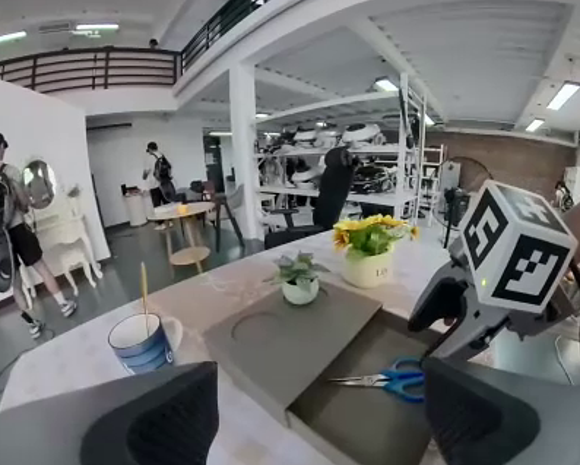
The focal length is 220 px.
Tell me which of point 282,123 and the scissors sits nearer to the lens. the scissors
Give the depth of point 364,287 relative to the camera. Report lengths in centimeters. 48 cm
